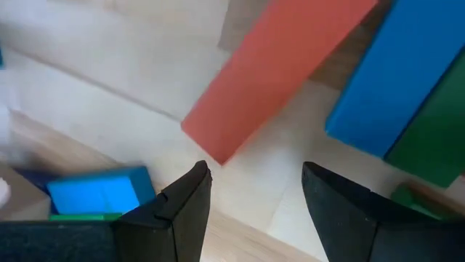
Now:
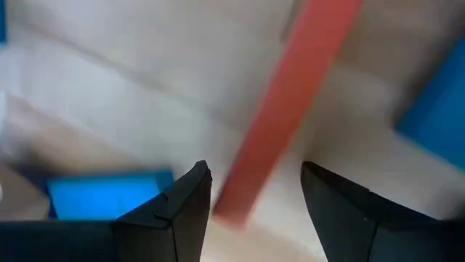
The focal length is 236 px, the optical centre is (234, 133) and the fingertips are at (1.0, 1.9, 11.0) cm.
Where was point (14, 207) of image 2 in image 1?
[20, 205]
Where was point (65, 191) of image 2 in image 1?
[63, 189]
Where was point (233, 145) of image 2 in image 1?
[194, 147]
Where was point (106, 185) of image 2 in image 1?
[93, 184]
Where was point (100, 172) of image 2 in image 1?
[91, 172]
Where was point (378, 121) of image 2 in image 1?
[316, 124]
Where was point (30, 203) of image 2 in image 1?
[33, 201]
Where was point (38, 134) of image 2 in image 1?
[36, 142]
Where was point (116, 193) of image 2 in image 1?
[103, 190]
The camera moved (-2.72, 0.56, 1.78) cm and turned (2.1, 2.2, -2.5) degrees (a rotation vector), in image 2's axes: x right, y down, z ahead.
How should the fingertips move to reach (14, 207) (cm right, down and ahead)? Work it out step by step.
In image 1: (20, 205)
Lens distortion: small
Without the rotation = (20, 205) rotated by (-2.1, -2.2, 2.5) degrees = (-3, 207)
Parallax in x = -3 − 14 = -17 px
Pixels from centre = -3 − 234 = -237 px
Depth = (focal length × move right − pixels from centre × move ahead) / parallax = (236 × (-2.72) − (-237) × 1.78) / (-17) = (-641.92 − (-421.86)) / (-17) = -220.06 / (-17) = 12.9 cm
Right of the camera ≈ -12.2 cm
Down from the camera ≈ 4.1 cm
From the fingertips = (right, down, depth) − fingertips = (-12.2, 4.1, 12.9) − (1.0, 1.9, 11.0) = (-13.2, 2.2, 1.9) cm
Would closing now pinch that exact spot? no
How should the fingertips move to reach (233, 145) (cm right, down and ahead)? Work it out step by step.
In image 1: (194, 147)
Lens distortion: small
Without the rotation = (194, 147) rotated by (-2.1, -2.2, 2.5) degrees = (184, 154)
Parallax in x = 184 − 233 = -49 px
Pixels from centre = 184 − 234 = -50 px
Depth = (focal length × move right − pixels from centre × move ahead) / parallax = (236 × (-2.72) − (-50) × 1.78) / (-49) = (-641.92 − (-89)) / (-49) = -552.92 / (-49) = 11.3 cm
Right of the camera = (x − centre x) × depth / focal length = (233 − 234) × 11.3 / 236 = 0.0 cm
Down from the camera = (y − centre y) × depth / focal length = (145 − 133) × 11.3 / 236 = 0.6 cm
From the fingertips = (right, down, depth) − fingertips = (0.0, 0.6, 11.3) − (1.0, 1.9, 11.0) = (-1.0, -1.3, 0.3) cm
Would closing now pinch that exact spot? maybe
